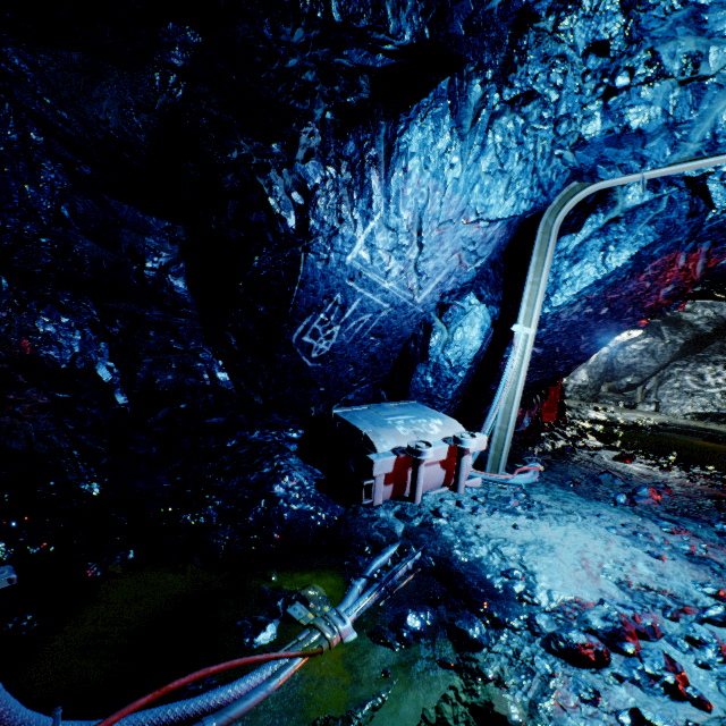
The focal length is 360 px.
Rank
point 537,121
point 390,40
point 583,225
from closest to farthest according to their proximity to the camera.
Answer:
1. point 390,40
2. point 537,121
3. point 583,225

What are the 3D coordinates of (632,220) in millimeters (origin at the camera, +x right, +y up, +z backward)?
(2998, 1584, -4039)

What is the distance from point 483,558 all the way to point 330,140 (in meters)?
3.79

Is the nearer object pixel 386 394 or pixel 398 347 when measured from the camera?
pixel 398 347

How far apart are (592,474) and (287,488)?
441 cm

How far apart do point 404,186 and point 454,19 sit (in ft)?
4.13

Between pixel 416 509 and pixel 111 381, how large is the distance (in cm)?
343

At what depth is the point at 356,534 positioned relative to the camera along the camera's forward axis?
309 cm

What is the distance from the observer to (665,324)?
53.9ft

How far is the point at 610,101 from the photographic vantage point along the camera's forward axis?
315 cm

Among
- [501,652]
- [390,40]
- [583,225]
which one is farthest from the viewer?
[583,225]

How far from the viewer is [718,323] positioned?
609 inches

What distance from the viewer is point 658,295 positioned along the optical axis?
474 cm

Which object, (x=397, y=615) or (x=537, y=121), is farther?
(x=537, y=121)

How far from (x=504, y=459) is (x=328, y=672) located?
136 inches

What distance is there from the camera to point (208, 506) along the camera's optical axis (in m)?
3.07

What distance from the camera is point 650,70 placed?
9.72 ft

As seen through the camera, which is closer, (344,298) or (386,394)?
(344,298)

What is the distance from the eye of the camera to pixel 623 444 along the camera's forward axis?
924 centimetres

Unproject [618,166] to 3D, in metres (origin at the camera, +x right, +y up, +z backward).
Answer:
(2.68, 2.06, -3.81)

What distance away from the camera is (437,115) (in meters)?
3.27

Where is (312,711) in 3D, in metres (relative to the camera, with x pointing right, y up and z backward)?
(-0.22, -1.55, -1.61)

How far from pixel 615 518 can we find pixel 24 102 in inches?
261
